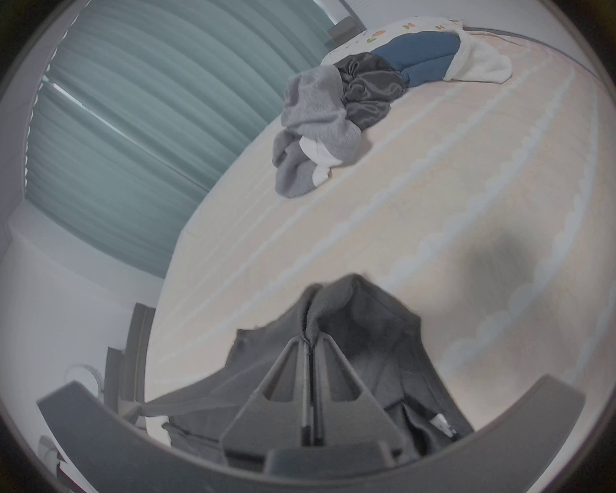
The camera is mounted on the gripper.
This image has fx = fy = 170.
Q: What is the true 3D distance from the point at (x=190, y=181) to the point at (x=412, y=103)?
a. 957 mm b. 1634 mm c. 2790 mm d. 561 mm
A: b
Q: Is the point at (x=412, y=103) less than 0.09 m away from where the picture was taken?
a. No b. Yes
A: a
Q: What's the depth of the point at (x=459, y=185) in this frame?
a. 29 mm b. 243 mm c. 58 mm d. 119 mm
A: d
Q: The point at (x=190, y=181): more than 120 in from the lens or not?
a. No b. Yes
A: a
